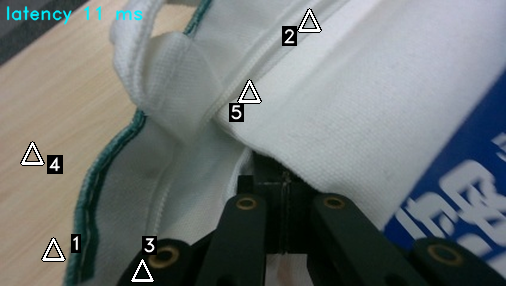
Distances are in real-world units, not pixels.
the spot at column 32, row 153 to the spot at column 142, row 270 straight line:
8.7in
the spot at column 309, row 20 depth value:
5.5in
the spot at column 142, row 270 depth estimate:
2.0in
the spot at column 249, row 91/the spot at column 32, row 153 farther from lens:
the spot at column 32, row 153
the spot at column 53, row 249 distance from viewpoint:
7.3in
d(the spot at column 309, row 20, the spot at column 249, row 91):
2.0in
